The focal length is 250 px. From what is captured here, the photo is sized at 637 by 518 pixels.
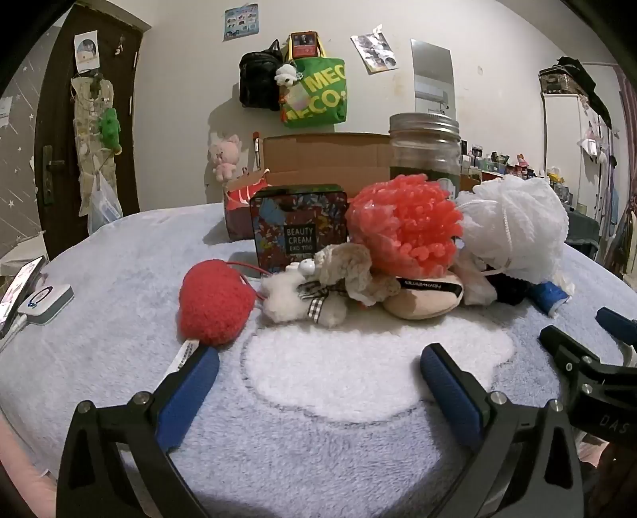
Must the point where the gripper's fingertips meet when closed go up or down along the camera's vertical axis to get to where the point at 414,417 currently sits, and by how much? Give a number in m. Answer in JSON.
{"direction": "down", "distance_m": 0.020}

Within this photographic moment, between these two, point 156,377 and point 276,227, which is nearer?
point 156,377

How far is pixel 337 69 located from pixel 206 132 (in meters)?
0.78

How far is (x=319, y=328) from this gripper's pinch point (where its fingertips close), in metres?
0.007

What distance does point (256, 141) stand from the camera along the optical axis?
1.13m

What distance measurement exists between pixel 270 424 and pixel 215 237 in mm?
248

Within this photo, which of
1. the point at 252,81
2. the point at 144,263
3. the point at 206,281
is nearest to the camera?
the point at 206,281

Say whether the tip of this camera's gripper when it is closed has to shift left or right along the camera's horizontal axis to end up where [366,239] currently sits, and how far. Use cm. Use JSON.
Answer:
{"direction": "right", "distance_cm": 2.3}

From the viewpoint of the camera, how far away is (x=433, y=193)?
104mm

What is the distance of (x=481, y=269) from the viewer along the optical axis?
143 millimetres

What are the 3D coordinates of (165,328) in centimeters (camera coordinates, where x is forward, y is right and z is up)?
(12.6, -9.4, -3.2)

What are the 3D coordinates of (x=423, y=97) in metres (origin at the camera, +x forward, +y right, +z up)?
(1.063, 0.617, 1.063)

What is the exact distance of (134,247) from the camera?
0.26 metres

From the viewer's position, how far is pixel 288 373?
10.3 centimetres

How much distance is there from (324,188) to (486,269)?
0.13m

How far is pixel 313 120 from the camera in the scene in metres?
1.00

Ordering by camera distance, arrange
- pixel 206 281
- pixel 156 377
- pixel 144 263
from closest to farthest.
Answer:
pixel 156 377 → pixel 206 281 → pixel 144 263

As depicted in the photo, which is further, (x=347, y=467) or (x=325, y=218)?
(x=325, y=218)

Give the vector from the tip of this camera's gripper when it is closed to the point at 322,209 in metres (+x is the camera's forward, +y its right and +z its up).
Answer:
(0.034, 0.002, 0.081)

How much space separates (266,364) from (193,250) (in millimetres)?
186

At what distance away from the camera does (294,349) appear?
0.12 meters

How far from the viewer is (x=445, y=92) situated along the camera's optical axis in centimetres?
103.6

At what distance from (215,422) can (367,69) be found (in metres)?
1.55

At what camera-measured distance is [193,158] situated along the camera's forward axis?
1162 mm

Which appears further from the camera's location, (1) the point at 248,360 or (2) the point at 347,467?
(1) the point at 248,360

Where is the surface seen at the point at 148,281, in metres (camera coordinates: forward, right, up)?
(0.179, -0.152, -0.004)

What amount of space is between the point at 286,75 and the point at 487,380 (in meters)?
1.22
